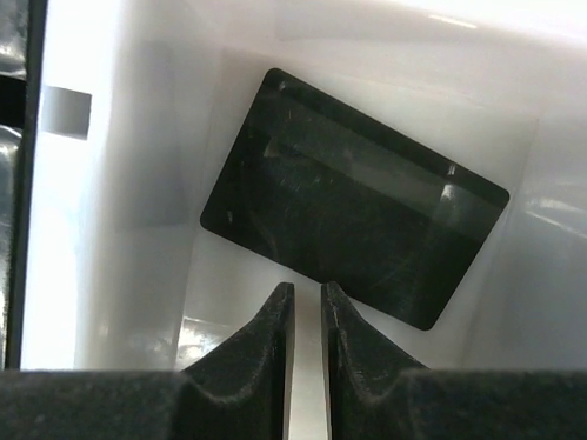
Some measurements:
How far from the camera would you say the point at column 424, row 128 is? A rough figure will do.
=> ~14 cm.
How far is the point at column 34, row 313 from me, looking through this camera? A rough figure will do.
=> ~8 cm.
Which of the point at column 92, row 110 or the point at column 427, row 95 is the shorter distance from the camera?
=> The point at column 92, row 110.
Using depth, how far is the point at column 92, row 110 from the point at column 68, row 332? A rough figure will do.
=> ~4 cm.
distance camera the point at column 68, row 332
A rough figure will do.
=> ~8 cm.
